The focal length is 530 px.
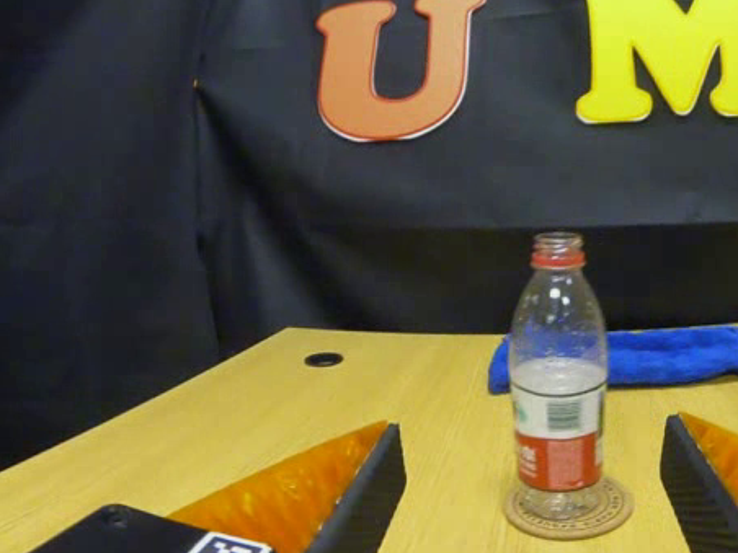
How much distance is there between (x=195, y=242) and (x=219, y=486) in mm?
612

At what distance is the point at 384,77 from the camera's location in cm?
75.9

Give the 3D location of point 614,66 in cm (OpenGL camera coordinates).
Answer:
(32.4, 33.2, -60.4)

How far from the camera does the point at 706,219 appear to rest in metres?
0.579

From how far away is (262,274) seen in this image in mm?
908

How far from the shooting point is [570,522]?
0.285 meters

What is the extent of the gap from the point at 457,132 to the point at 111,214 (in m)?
0.574

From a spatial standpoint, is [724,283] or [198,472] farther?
[724,283]

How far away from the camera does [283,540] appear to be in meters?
0.096

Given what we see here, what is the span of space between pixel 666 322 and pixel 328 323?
535 millimetres

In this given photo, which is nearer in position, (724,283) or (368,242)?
(724,283)

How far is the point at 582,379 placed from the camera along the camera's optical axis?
0.271 metres

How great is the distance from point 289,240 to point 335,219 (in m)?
0.103

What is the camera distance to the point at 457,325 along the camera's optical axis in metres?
0.770

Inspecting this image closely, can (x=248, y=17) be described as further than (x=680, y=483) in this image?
Yes

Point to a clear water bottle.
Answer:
[559, 377]

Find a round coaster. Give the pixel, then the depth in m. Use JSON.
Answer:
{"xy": [567, 511], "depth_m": 0.292}

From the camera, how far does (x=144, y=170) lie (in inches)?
32.24

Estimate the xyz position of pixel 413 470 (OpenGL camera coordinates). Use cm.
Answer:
(2.5, -17.4, -39.0)
